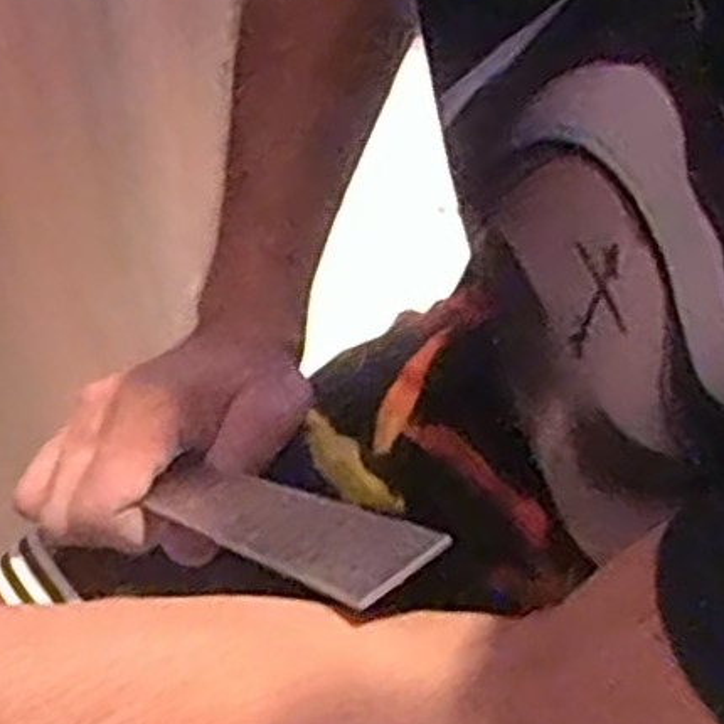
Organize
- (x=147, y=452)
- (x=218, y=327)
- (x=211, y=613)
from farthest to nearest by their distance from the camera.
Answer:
(x=218, y=327) > (x=147, y=452) > (x=211, y=613)

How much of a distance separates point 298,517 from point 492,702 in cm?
10.9

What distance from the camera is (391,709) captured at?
0.237 meters

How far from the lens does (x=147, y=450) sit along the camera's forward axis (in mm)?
426

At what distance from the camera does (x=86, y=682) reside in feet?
0.786

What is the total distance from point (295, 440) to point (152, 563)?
0.076m

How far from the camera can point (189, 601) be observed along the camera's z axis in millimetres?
277

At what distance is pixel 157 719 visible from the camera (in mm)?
233

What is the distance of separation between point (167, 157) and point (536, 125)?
753mm

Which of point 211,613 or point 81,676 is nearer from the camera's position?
point 81,676

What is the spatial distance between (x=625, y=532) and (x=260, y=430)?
165 mm

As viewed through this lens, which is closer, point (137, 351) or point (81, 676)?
point (81, 676)

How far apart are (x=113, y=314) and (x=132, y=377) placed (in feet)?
1.925

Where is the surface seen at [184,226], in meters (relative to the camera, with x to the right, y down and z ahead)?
(-0.173, -0.132, 1.103)

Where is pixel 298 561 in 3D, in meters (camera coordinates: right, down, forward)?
(-0.017, 0.054, 0.303)

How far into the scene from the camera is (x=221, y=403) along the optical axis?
446 millimetres

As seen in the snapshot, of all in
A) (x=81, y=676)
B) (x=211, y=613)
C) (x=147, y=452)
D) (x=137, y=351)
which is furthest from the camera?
(x=137, y=351)

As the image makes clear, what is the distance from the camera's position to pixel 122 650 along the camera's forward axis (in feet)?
0.814

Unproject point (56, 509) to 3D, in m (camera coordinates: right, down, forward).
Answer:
(-0.119, 0.057, 0.435)

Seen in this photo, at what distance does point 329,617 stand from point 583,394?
4.72 inches

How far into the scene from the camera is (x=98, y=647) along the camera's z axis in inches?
9.86

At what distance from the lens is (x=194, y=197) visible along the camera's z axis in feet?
3.636
